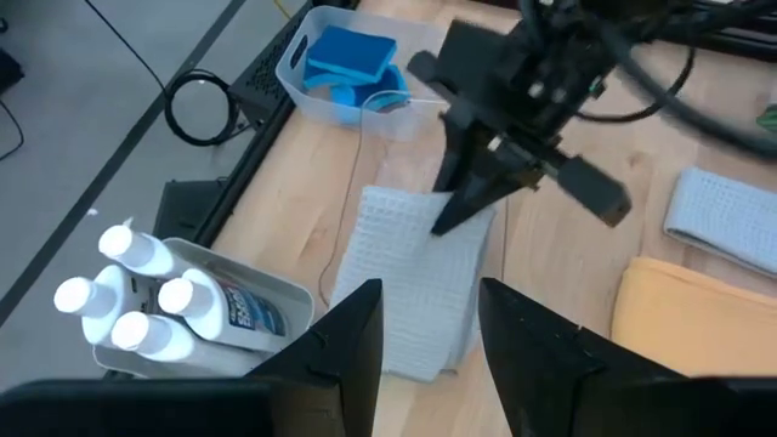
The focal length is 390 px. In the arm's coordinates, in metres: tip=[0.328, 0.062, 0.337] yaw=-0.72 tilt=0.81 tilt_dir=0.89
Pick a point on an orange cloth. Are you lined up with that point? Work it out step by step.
Orange cloth: pixel (697, 323)
Going straight down, the gripper lands at: (415, 382)
Offset right in the picture ~ 0.287 m
Offset up in the picture ~ 0.050 m
Picture right, in the arm's axes = (cos(yaw), sin(yaw)) = (cos(-0.72), sin(-0.72)) = (0.752, -0.659)
Picture up, in the arm's axes = (-sin(yaw), cos(yaw)) = (0.659, 0.752)
Move = offset right * picture right + offset up * picture up = 0.287 * (0.752, -0.659) + 0.050 * (0.659, 0.752) = (0.249, -0.152) m
Goal = tip + move = (0.328, 0.062) + (0.249, -0.152) = (0.577, -0.090) m
Length of the move = sqrt(0.249**2 + (-0.152)**2) = 0.292 m
Lined up (within 0.02 m)? 0.292 >= 0.02, so no
